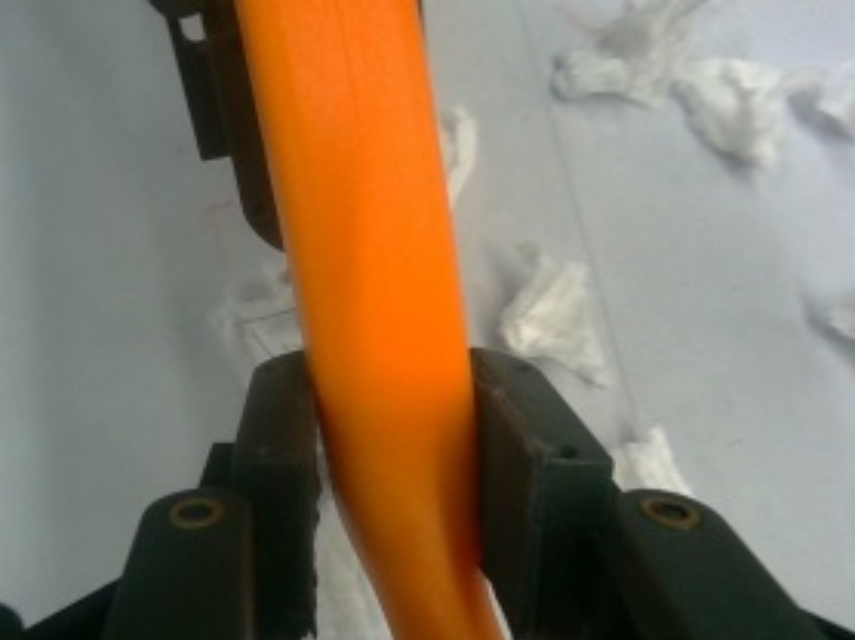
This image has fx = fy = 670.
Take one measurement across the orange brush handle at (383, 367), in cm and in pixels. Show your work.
Physical size: about 2.1 cm
Endpoints: (315, 382), (466, 351)
Size in pixels = sqrt((466 - 315)^2 + (382 - 351)^2) = 154 px
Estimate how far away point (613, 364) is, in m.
0.196
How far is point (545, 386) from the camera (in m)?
0.091
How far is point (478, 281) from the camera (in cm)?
20.5
